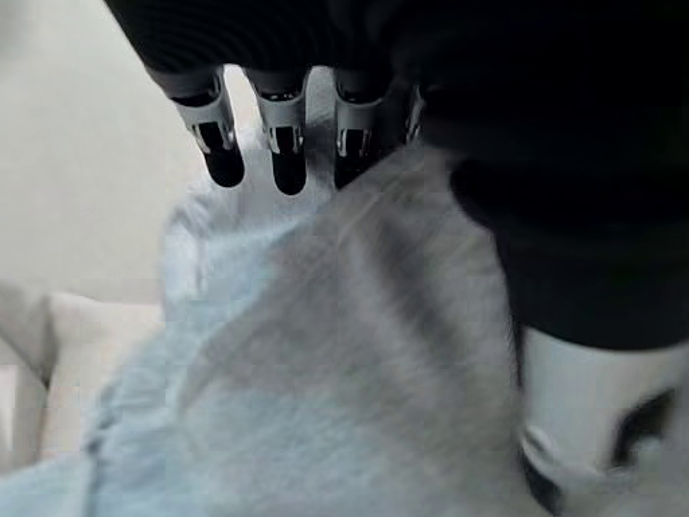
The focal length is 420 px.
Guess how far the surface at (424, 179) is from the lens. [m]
0.114m
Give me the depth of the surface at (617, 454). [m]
0.083m
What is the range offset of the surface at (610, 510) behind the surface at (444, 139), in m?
0.031m
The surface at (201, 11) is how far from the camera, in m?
0.078m
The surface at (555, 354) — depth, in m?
0.073m
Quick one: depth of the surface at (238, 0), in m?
0.076m
